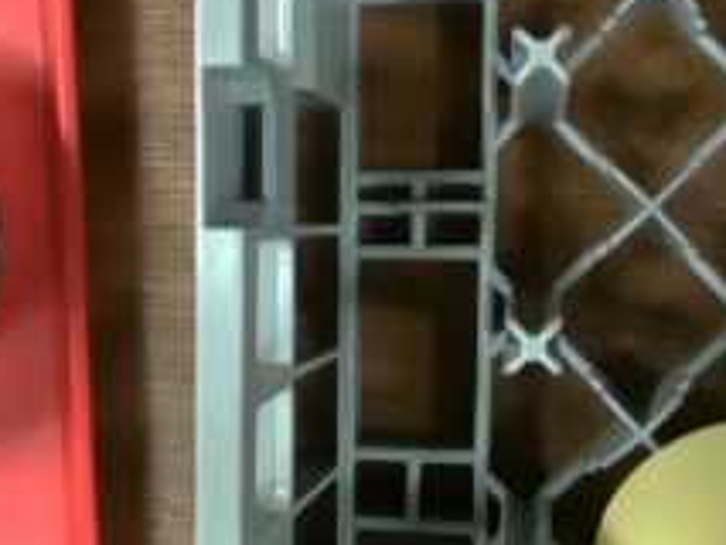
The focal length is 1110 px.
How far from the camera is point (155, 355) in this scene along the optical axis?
31.2 cm

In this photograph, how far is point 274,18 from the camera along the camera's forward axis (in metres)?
0.223

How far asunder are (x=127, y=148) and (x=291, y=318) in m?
0.098

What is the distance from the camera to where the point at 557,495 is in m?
0.280

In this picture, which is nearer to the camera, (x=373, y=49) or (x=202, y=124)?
(x=202, y=124)

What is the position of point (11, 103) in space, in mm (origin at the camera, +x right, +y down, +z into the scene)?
(-100, -48, 312)

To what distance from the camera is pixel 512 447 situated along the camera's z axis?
0.292m

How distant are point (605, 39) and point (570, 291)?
64 millimetres

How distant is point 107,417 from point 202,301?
125mm

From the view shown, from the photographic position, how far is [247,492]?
0.685ft

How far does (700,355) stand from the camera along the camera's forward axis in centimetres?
27.3

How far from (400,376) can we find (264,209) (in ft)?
0.313

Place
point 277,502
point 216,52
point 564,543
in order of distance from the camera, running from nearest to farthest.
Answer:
1. point 216,52
2. point 277,502
3. point 564,543

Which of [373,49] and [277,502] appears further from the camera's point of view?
[373,49]

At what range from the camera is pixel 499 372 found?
0.291m

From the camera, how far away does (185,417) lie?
0.310m

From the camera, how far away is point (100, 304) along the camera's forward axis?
31.4 centimetres

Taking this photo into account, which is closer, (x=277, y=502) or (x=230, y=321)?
(x=230, y=321)

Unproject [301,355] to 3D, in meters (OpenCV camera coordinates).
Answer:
(-0.014, 0.019, 0.254)

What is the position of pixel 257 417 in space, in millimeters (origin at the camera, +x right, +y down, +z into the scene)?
(-21, 29, 218)

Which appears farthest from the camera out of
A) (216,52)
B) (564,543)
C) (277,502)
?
(564,543)

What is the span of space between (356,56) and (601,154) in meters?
0.068

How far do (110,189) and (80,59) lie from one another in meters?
0.037
